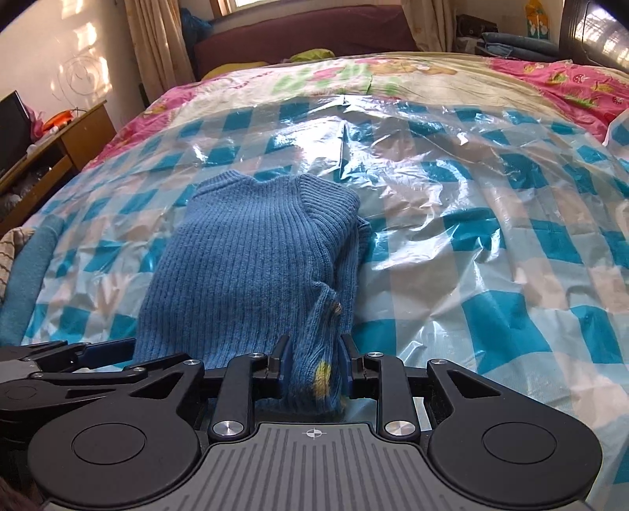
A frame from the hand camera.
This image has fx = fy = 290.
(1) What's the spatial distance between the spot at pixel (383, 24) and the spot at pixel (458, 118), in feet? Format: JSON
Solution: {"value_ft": 5.7}
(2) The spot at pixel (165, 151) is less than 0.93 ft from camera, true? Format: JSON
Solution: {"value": false}
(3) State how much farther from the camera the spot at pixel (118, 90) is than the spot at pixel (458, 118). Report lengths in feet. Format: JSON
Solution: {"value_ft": 3.9}
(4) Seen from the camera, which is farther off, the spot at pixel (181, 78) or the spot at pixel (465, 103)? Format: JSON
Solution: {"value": "spot at pixel (181, 78)"}
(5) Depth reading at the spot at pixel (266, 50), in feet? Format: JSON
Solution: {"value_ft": 5.5}
